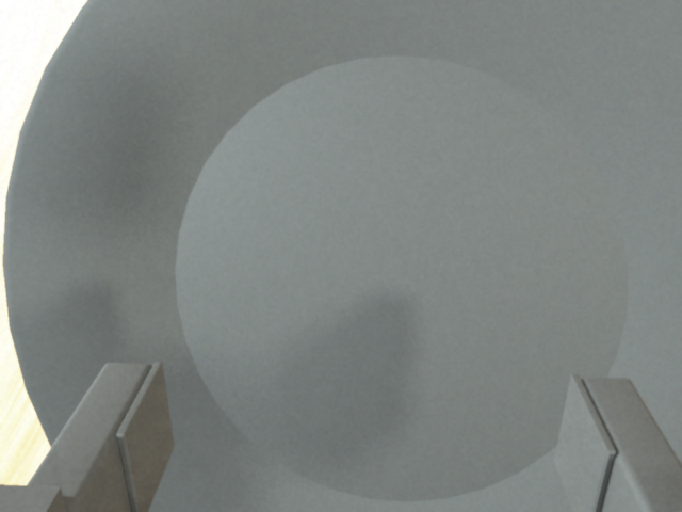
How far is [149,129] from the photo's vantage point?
0.663 feet

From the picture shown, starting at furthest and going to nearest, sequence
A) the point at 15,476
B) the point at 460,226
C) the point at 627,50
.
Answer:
the point at 15,476 > the point at 460,226 > the point at 627,50

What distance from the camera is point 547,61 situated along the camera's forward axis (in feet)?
0.590

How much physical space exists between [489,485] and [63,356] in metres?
0.150

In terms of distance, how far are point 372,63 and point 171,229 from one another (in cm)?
8.6

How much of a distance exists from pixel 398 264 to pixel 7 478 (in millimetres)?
177

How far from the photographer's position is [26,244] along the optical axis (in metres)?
0.207

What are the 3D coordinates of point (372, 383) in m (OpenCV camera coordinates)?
(0.010, 0.042, 0.208)

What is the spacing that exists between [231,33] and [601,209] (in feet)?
0.407

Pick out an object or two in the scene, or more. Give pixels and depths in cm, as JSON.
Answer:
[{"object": "plate", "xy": [354, 238], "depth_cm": 20.1}]

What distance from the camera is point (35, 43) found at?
216 millimetres

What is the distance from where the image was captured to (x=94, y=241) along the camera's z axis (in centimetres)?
20.9

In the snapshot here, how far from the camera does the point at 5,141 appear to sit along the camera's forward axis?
22.3 cm

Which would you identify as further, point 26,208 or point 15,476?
point 15,476

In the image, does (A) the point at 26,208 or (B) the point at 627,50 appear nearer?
(B) the point at 627,50

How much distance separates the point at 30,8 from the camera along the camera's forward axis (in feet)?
0.702

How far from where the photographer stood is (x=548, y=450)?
0.657ft

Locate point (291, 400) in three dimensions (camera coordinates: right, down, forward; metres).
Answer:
(-0.017, 0.049, 0.214)
